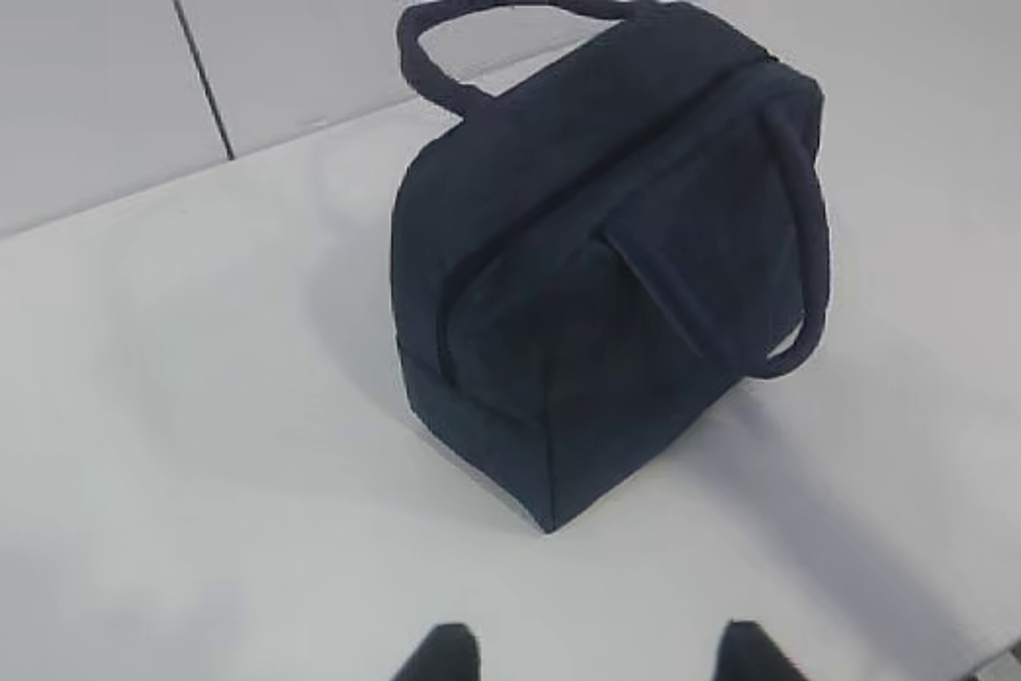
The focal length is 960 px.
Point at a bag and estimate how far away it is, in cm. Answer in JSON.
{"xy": [607, 257], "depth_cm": 38.9}
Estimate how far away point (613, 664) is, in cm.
46.8
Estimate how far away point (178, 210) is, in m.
0.645
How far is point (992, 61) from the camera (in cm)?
75.0
